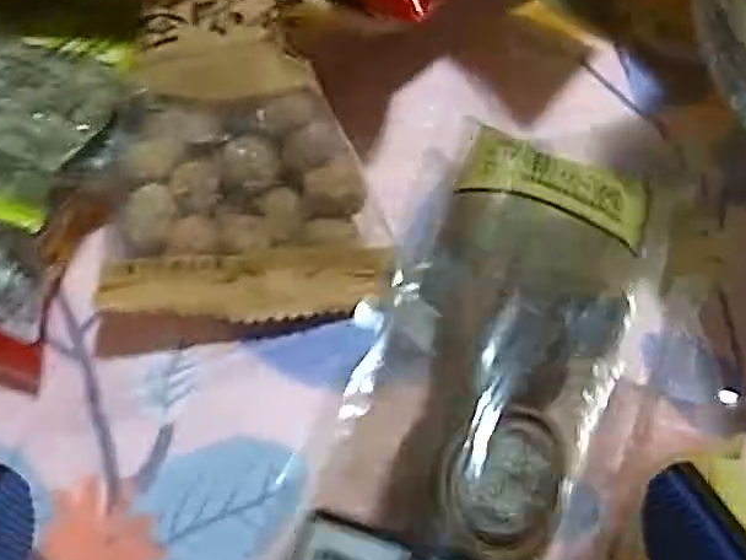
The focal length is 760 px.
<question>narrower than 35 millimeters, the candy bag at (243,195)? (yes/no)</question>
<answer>No.</answer>
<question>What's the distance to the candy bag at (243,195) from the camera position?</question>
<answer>156 millimeters, roughly.</answer>
